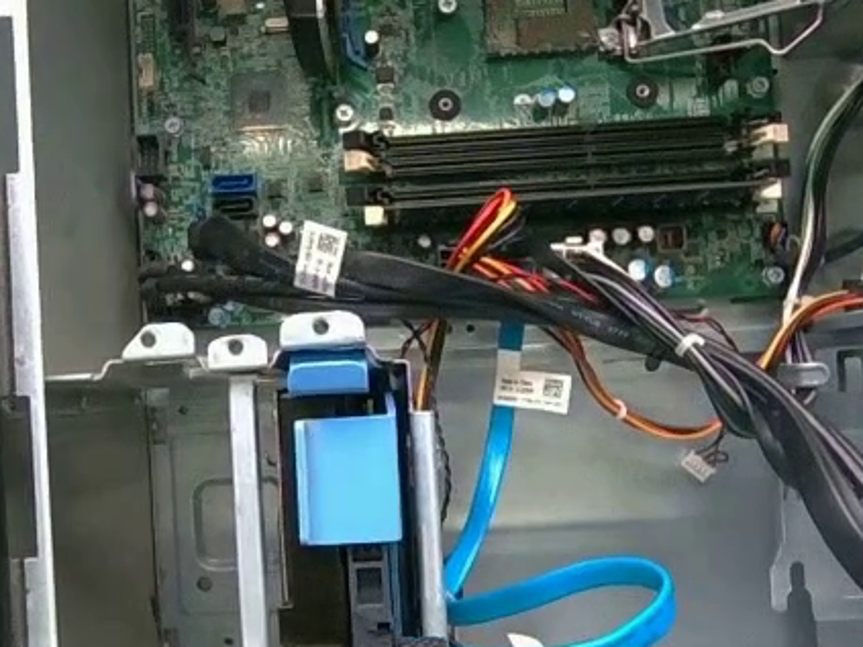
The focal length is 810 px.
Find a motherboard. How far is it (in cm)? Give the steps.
Pixel: (374, 47)
Opposite edges: (133, 82), (774, 82)
Apparent size = 774 - 133 = 641 px
Real size ≈ 24.4 cm
Depth = focal length · real size / apparent size = 810 · 24.4 / 641 = 30.8 cm
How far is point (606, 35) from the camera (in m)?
0.31
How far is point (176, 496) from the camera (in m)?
0.32
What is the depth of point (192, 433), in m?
0.32
